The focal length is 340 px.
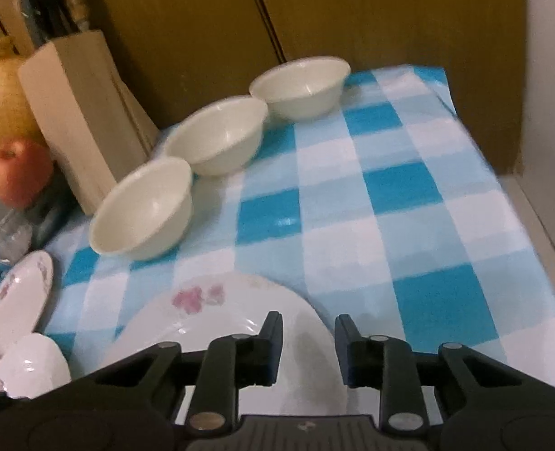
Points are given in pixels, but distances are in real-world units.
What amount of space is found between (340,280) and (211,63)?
35.5 cm

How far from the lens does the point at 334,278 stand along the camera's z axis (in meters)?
0.220

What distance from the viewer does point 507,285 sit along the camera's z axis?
173 millimetres

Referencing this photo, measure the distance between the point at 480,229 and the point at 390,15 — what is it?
1.020 feet

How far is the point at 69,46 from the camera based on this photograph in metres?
0.292

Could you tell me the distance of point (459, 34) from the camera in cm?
35.8

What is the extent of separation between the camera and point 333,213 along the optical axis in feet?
0.850

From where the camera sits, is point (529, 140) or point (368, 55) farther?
point (529, 140)

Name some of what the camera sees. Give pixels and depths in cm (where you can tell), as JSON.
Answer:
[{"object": "yellow onion", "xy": [0, 109]}, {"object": "pale wooden knife block", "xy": [77, 118], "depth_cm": 31.7}, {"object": "reddish apple", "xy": [18, 173]}, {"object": "blue-and-white checked cloth", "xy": [395, 191], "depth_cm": 25.4}]

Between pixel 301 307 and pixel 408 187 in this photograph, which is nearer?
pixel 301 307

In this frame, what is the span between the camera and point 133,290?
0.276 m

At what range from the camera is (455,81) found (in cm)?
41.0

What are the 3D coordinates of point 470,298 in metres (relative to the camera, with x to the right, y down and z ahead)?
(0.116, 0.043, 0.177)

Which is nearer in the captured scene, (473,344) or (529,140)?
(473,344)

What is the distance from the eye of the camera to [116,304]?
0.272 m

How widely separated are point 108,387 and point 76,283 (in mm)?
309

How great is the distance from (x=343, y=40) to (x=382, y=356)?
0.409m

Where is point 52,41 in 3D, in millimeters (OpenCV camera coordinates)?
(-248, -201, 265)
